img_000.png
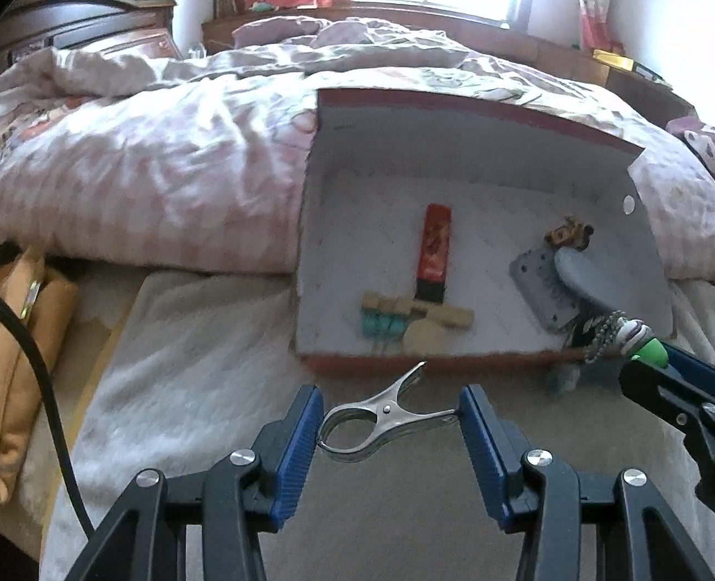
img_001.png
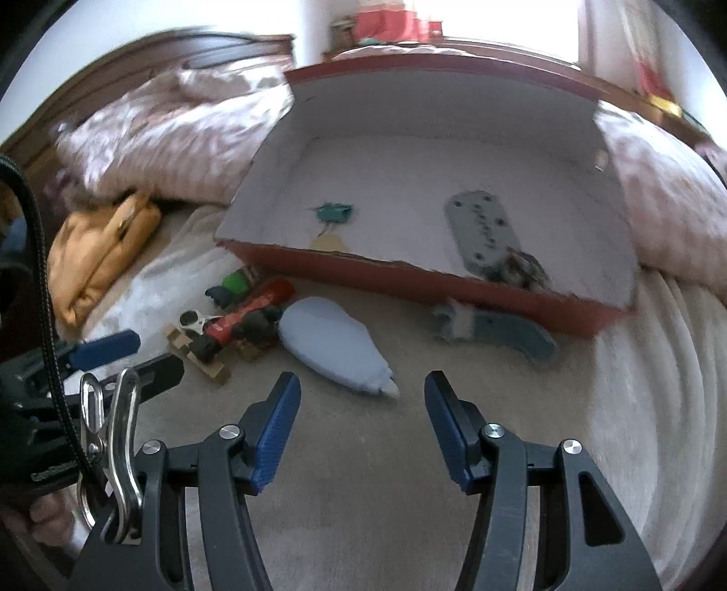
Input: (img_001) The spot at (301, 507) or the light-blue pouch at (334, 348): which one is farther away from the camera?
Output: light-blue pouch at (334, 348)
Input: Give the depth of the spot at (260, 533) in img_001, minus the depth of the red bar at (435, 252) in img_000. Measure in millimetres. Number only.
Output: -141
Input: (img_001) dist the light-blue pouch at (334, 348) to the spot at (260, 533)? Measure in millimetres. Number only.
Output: 105
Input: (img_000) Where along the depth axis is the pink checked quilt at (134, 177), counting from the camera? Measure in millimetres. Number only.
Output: 246
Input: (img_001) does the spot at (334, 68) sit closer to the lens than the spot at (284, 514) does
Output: No.
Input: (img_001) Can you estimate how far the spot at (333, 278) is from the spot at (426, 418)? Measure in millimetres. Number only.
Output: 104
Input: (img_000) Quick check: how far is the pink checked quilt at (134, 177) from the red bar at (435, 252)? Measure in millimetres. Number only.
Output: 270
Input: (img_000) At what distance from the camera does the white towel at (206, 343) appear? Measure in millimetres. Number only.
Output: 227
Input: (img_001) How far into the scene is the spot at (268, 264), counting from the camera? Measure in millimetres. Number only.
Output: 193
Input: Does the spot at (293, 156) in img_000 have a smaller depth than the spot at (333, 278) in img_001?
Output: No.
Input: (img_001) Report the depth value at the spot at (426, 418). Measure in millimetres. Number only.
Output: 127
